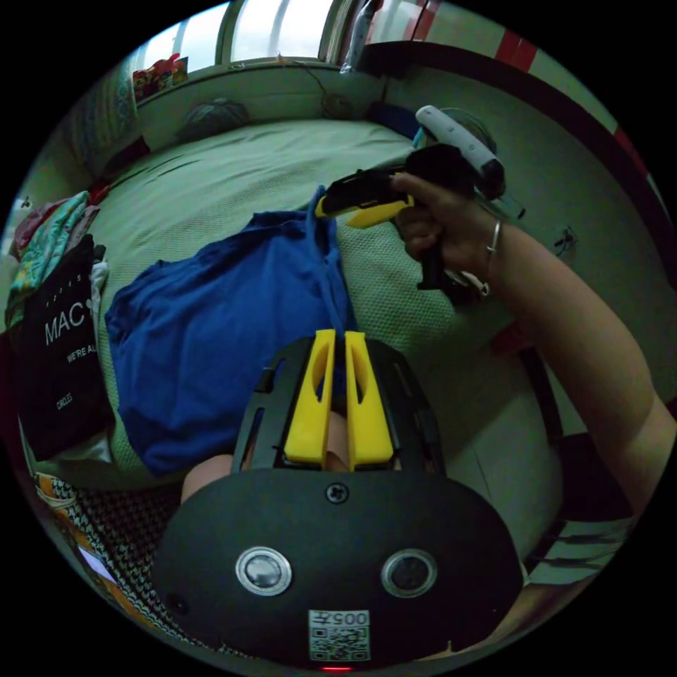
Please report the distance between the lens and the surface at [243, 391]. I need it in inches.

10.9 inches

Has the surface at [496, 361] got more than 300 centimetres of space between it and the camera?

no

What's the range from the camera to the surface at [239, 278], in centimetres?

33.1 centimetres

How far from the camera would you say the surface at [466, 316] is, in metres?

0.403 metres

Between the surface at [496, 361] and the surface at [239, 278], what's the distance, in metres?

1.574 metres

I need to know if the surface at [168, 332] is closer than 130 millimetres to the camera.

no

